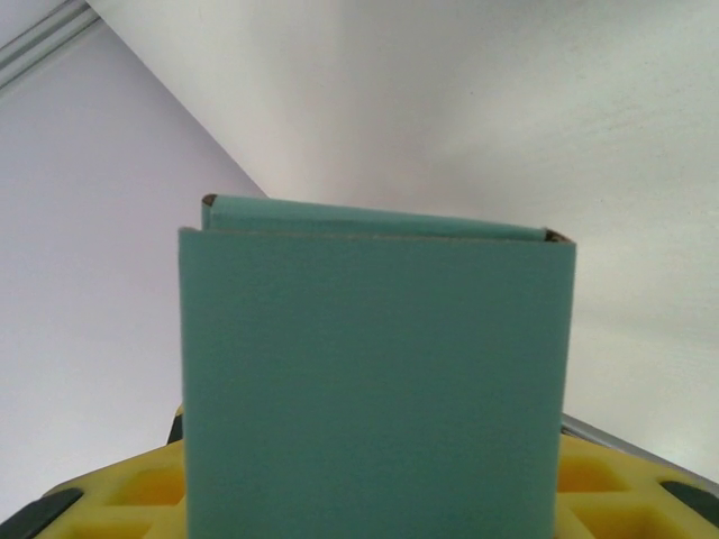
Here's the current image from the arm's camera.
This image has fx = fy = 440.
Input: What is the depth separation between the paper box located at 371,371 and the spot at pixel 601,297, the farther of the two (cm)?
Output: Approx. 14 centimeters
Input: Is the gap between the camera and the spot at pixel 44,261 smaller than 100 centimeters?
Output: Yes
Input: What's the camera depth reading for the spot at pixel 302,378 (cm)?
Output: Approx. 5 centimeters
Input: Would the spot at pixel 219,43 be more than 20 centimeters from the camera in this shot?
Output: Yes
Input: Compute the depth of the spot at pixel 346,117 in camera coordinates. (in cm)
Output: Approx. 26 centimeters
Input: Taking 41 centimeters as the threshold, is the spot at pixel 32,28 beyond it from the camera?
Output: Yes
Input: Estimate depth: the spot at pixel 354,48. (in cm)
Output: Approx. 20 centimeters
